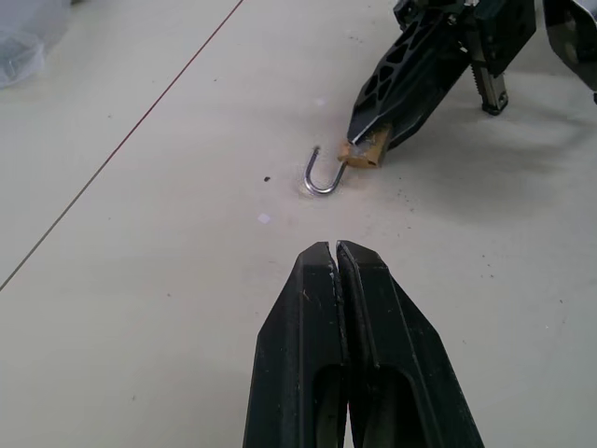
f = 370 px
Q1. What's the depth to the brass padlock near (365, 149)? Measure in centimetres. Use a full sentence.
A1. The z-distance from the camera to the brass padlock near (365, 149) is 18.5 cm.

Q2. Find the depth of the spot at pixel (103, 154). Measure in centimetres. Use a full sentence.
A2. The distance from the camera to the spot at pixel (103, 154) is 21.1 cm.

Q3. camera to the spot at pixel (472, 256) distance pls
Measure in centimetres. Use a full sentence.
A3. The spot at pixel (472, 256) sits 16.3 cm from the camera.

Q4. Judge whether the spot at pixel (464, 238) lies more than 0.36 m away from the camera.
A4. No

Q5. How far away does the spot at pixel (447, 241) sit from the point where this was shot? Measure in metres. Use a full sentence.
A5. The spot at pixel (447, 241) lies at roughly 0.168 m from the camera.

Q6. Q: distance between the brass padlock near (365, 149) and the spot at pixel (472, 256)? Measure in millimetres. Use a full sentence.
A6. As the crow flies, the brass padlock near (365, 149) to the spot at pixel (472, 256) is 71 mm.

